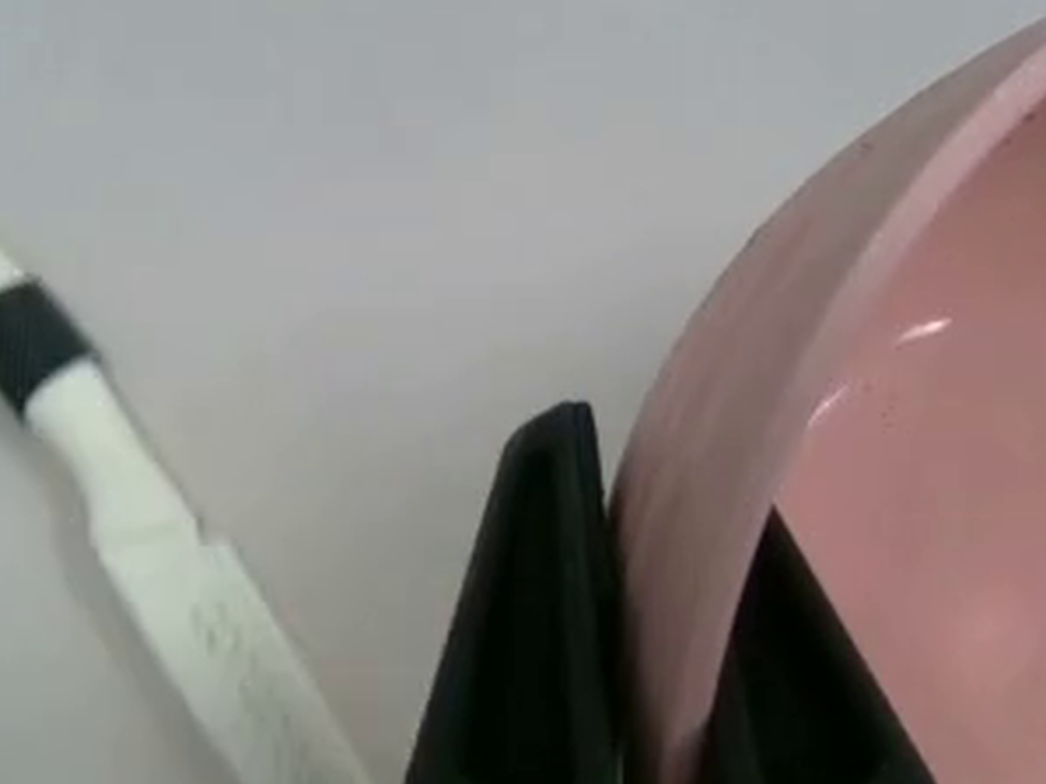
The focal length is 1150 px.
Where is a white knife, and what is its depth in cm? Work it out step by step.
Pixel: (176, 572)
Edges: (110, 578), (197, 525)
Span in the image = √((197 − 110)² + (578 − 525)²) = 102 px
Real span ≈ 2.3 cm
Depth = focal length × real span / span in the image = 1150 × 2.3 / 102 = 25.9 cm
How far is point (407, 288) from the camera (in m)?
0.327
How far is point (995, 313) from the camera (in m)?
0.156
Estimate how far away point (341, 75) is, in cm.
35.2
